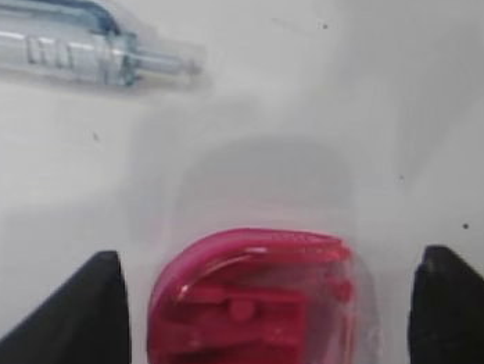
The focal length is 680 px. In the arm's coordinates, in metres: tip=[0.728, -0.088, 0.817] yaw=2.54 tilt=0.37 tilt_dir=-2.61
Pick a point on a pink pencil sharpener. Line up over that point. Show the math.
Pink pencil sharpener: at (251, 329)
Spot straight below the gripper: (259, 254)
Gap right in the image ~ -0.001 m
Gap up in the image ~ -0.014 m
Image right, in the arm's axes = (cos(yaw), sin(yaw)) = (cos(2.54), sin(2.54)) = (-0.824, 0.566)
Image up, in the arm's axes = (-sin(yaw), cos(yaw)) = (-0.566, -0.824)
Move = gap right * image right + gap up * image up = -0.001 * (-0.824, 0.566) + (-0.014) * (-0.566, -0.824) = (0.009, 0.011) m
New position = tip + move = (0.728, -0.088) + (0.009, 0.011) = (0.737, -0.077) m
Length of the move = sqrt(0.009**2 + 0.011**2) = 0.014 m
Lined up to begin with (within 0.02 m)? 0.014 < 0.02, so yes
